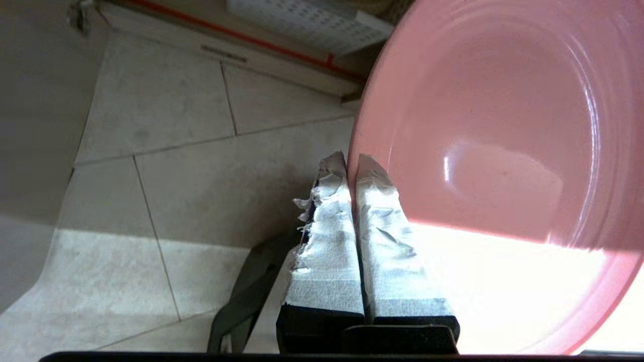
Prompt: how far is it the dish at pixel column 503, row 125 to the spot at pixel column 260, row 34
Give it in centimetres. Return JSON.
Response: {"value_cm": 48.4}

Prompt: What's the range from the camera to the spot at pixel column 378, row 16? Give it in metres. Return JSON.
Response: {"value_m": 0.433}

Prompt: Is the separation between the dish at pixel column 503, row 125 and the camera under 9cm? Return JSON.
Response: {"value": false}

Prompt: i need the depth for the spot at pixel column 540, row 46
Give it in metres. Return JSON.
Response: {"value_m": 0.154}

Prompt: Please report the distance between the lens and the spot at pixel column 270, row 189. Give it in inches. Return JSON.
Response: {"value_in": 26.5}

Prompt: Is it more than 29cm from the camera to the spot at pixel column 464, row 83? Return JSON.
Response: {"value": false}

